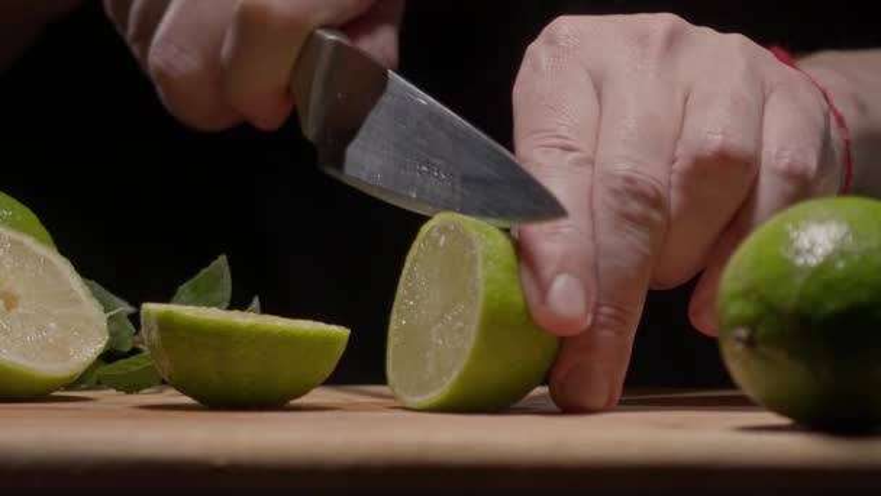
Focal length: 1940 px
Find the depth of the point at x=52, y=374.

0.514 m

So how far away from us is the point at x=212, y=341 in this picture?

0.486 m

Between the knife seen at x=404, y=141 and the lime slice seen at x=239, y=354, how far is it?

0.085 m

Given the point at x=526, y=370 and the red bracelet seen at x=832, y=110, return the one farther from the camera.

the red bracelet seen at x=832, y=110

If I'm looking through this camera, how far away is the lime slice seen at x=239, y=354?

0.486 m

0.2 m: is the point at x=783, y=315 farther than that from the camera?

yep

